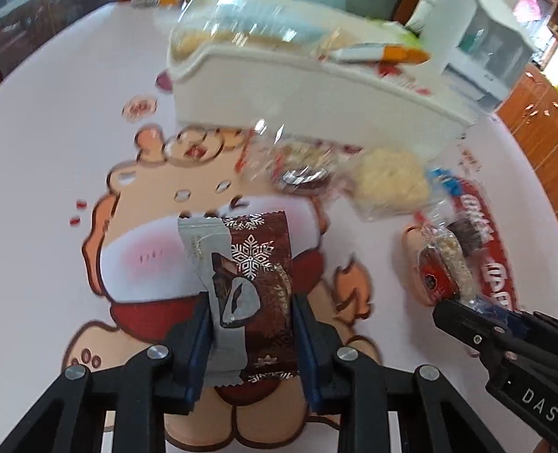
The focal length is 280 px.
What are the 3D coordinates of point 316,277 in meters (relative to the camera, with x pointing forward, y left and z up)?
(0.190, -0.026, -0.035)

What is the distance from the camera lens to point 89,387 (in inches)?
2.15

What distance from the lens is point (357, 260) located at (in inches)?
8.11

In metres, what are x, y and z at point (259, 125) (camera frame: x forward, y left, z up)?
(0.239, 0.016, 0.091)

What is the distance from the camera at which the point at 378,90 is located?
0.667 ft

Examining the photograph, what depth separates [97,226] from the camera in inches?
6.46

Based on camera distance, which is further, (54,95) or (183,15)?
(54,95)

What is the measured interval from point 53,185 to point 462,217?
1.271 feet

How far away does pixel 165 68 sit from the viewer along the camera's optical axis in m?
0.280

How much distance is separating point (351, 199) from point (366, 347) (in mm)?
123

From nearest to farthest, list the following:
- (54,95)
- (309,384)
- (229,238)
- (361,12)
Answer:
(309,384), (229,238), (54,95), (361,12)

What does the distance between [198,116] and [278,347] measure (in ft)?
0.649

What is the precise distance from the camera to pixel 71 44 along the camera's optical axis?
0.286m

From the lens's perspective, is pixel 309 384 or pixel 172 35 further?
pixel 172 35

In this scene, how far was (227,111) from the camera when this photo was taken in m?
0.219

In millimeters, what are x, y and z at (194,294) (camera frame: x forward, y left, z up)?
(162, 51, -42)

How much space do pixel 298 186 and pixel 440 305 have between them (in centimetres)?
12.9

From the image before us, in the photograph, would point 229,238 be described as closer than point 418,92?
Yes

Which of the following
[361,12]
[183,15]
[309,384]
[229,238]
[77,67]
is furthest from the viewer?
[361,12]

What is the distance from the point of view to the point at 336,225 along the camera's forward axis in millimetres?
218

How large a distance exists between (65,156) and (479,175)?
52.7 cm

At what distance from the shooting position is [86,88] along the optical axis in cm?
23.5

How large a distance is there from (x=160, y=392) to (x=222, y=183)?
168 mm
